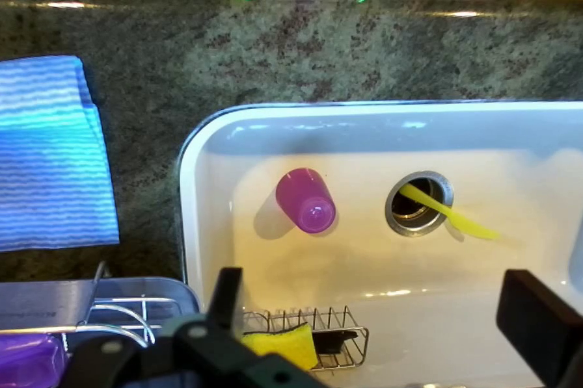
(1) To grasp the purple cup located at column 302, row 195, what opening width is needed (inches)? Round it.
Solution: 3 in.
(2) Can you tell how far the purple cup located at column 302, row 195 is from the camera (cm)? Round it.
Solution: 64 cm.
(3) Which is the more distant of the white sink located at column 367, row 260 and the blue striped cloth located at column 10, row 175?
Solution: The white sink.
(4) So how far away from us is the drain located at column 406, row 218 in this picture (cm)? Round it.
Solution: 78 cm.
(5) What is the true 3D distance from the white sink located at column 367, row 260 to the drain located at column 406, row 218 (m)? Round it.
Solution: 0.09 m.
